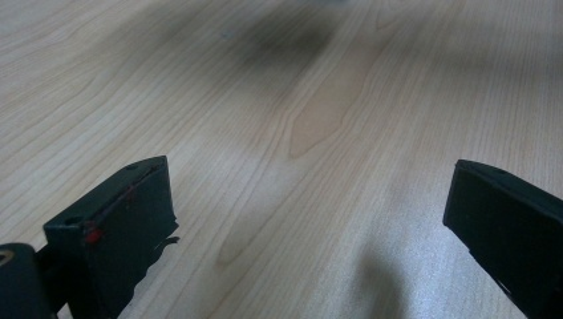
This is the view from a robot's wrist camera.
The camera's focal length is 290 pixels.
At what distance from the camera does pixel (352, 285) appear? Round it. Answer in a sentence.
Pixel (352, 285) has a depth from the camera of 0.11 metres.
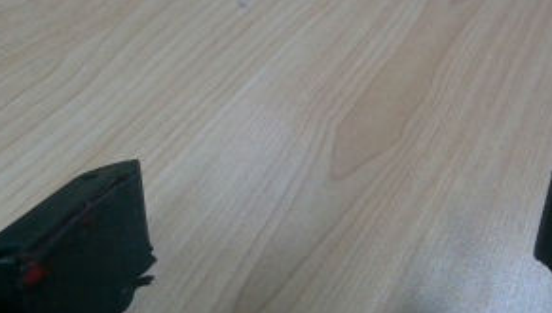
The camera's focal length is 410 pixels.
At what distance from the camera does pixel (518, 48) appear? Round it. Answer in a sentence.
Pixel (518, 48) has a depth from the camera of 0.19 metres.
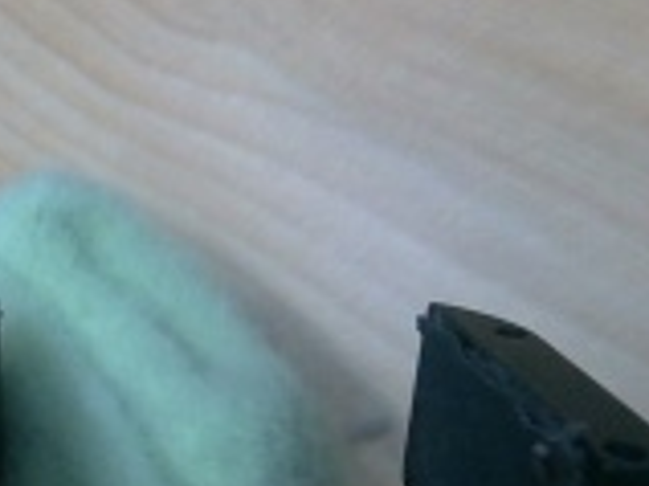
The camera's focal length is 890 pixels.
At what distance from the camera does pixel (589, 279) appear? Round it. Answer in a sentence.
Pixel (589, 279) has a depth from the camera of 0.15 metres.
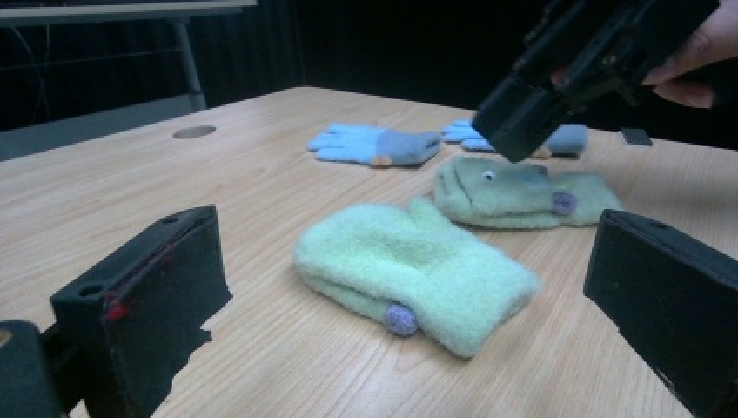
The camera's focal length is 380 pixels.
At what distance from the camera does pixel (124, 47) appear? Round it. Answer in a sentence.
Pixel (124, 47) has a depth from the camera of 1.48 metres.
